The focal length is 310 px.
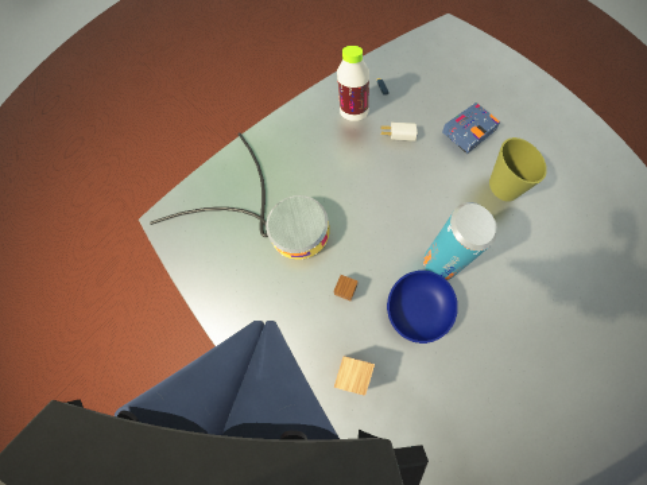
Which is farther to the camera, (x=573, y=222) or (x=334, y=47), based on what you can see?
(x=334, y=47)

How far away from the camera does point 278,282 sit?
421mm

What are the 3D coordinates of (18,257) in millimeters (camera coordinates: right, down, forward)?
(-1870, 97, 1242)

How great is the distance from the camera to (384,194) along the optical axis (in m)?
0.454

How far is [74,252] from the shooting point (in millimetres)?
1205

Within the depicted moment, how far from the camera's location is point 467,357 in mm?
363

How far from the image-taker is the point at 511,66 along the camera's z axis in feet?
1.795

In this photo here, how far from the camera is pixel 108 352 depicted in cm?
102.1

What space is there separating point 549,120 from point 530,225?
0.270 metres

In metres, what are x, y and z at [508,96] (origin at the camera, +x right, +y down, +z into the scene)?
(0.387, -0.298, 0.513)

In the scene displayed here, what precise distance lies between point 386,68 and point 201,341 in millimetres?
1025

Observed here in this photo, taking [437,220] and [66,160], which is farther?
[66,160]

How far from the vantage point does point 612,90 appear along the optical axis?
1.332 metres

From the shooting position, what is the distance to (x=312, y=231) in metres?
0.405

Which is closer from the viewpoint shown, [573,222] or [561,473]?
[561,473]

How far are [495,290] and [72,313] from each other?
160.7cm

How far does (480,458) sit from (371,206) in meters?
0.396
